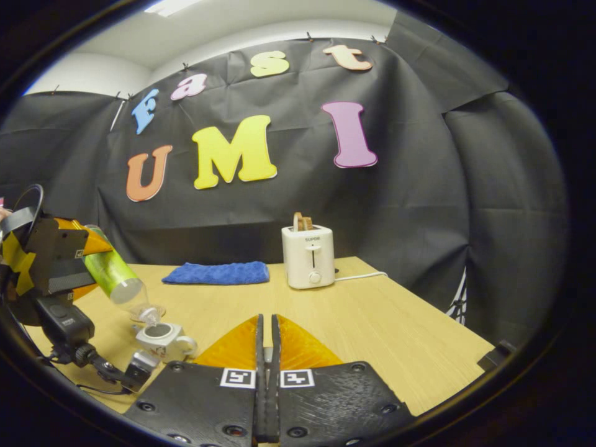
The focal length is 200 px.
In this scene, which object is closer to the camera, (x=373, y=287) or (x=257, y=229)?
(x=373, y=287)

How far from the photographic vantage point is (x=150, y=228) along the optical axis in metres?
0.710

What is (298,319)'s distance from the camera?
330 mm

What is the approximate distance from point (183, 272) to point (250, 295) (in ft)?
0.959

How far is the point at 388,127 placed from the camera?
59.7 cm

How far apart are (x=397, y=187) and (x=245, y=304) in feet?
2.060

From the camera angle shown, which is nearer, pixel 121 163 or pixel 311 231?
pixel 311 231

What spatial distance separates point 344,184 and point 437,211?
371mm

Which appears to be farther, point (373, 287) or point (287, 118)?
point (287, 118)

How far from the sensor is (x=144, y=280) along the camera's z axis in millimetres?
498

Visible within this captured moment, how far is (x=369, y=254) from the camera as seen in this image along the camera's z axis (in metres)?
0.693

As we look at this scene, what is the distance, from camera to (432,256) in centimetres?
58.5

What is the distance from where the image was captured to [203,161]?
71.8 cm

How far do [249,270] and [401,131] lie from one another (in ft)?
2.599

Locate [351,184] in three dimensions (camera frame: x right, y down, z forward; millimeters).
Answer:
(187, -153, 652)

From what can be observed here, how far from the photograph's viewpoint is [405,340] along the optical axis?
215 millimetres

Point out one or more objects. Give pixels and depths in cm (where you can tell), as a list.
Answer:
- folded blue cloth (216, 272): 58.1 cm
- bottle (113, 276)
- white toaster (308, 256): 46.7 cm
- wooden table (368, 316): 31.1 cm
- teapot (163, 339): 16.0 cm

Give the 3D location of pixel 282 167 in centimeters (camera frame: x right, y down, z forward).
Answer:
(-5.1, -22.7, 68.3)
